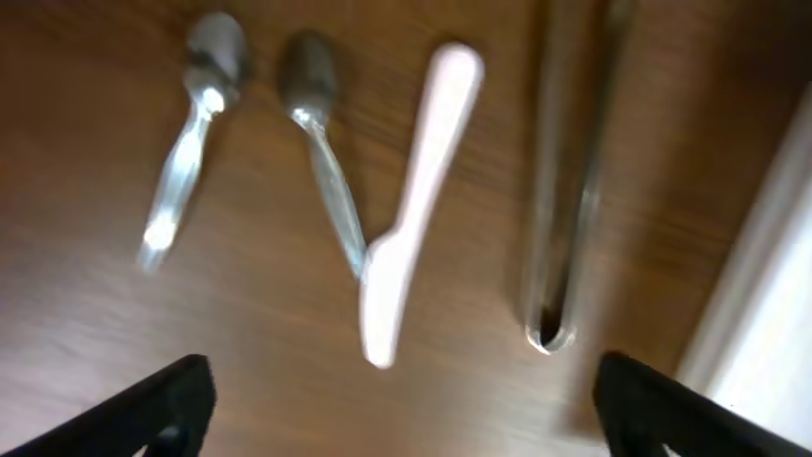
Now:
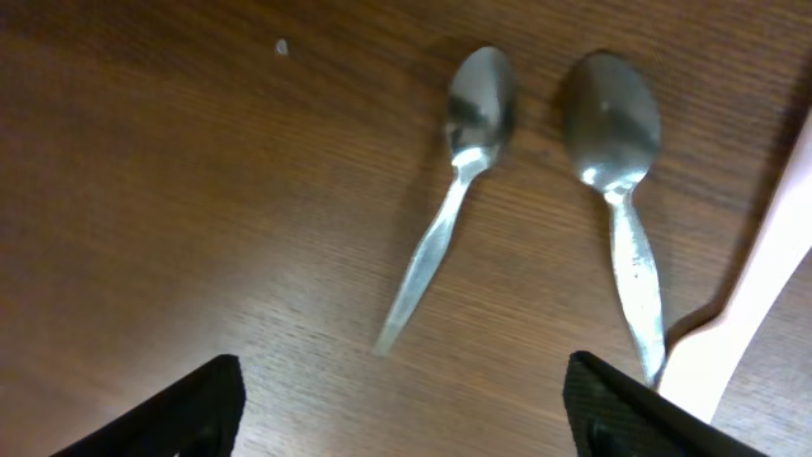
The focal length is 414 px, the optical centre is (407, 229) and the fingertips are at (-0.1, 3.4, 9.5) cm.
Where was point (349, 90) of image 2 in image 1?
[110, 33]
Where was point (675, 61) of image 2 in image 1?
[354, 43]
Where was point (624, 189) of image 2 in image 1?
[317, 125]
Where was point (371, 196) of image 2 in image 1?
[134, 127]
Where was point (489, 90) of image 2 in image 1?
[224, 45]
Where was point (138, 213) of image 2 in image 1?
out of view
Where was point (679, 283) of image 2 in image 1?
[368, 202]
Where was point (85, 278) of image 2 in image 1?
out of view
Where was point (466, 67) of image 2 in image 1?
[202, 24]
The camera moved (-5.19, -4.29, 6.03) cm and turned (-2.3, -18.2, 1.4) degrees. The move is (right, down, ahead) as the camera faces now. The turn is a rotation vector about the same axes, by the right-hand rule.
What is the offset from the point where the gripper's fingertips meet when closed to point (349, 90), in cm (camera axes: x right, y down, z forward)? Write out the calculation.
Same point in image 1: (110, 33)
Lens distortion: small
With the camera's turn undone = (110, 33) rotated by (2.3, 18.2, -1.4) degrees = (270, 49)
Parallax in x = 270 - 349 = -79 px
Pixels from centre = 270 - 407 = -137 px
Depth = (focal length * move right - pixels from centre * move ahead) / parallax = (414 * (-5.19) - (-137) * 6.03) / (-79) = (-2148.66 - (-826.11)) / (-79) = -1322.55 / (-79) = 16.7 cm
Right of the camera = (x - centre x) * depth / focal length = (349 - 407) * 16.7 / 414 = -2.3 cm
Down from the camera = (y - centre y) * depth / focal length = (90 - 229) * 16.7 / 414 = -5.6 cm
Offset = (right, down, depth) - fingertips = (-2.3, -5.6, 16.7) - (-0.1, 3.4, 9.5) = (-2.2, -9.0, 7.2) cm
Would closing now pinch that exact spot? no
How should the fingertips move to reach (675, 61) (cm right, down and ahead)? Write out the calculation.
Same point in image 1: (354, 43)
Lens distortion: small
With the camera's turn undone = (354, 43) rotated by (2.3, 18.2, -1.4) degrees = (482, 21)
Parallax in x = 482 - 675 = -193 px
Pixels from centre = 482 - 407 = 75 px
Depth = (focal length * move right - pixels from centre * move ahead) / parallax = (414 * (-5.19) - 75 * 6.03) / (-193) = (-2148.66 - 452.25) / (-193) = -2600.91 / (-193) = 13.5 cm
Right of the camera ~ 8.9 cm
Down from the camera ~ -5.6 cm
Offset = (right, down, depth) - fingertips = (8.9, -5.6, 13.5) - (-0.1, 3.4, 9.5) = (9.0, -9.0, 4.0) cm
Would closing now pinch that exact spot? no
